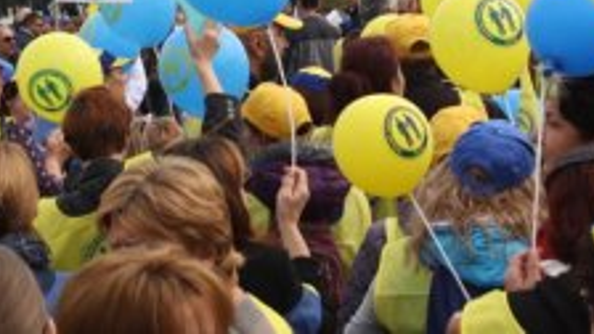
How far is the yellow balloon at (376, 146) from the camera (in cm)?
501.2
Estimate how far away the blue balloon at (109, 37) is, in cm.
970.3
